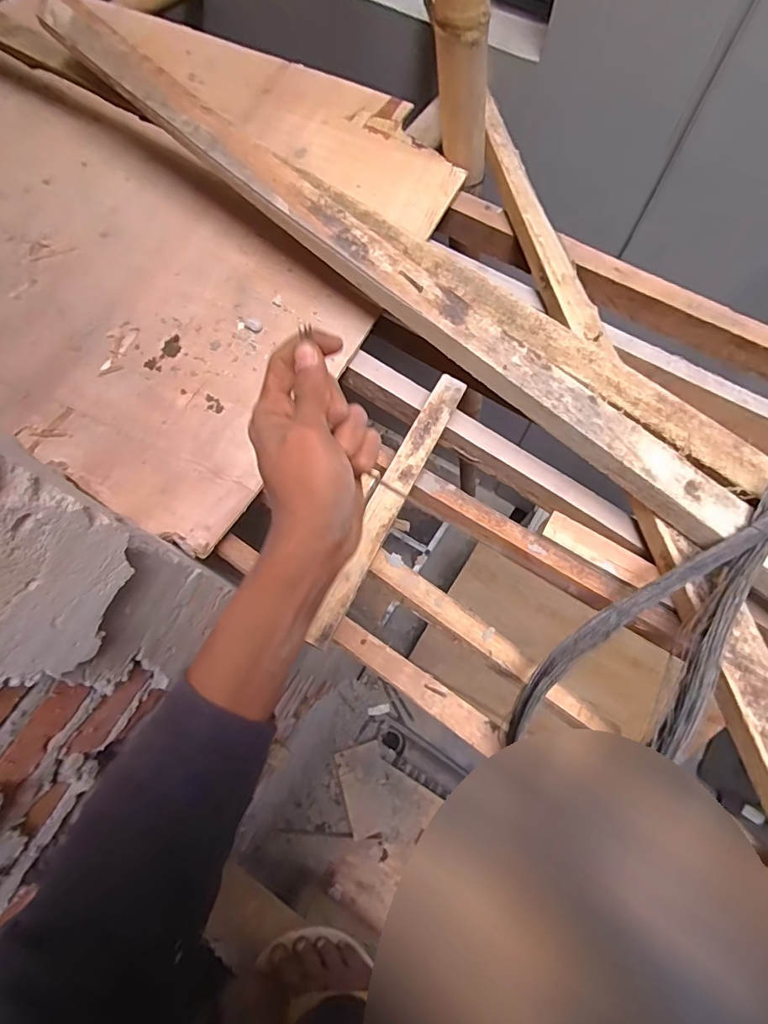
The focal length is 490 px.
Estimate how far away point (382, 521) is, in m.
0.559
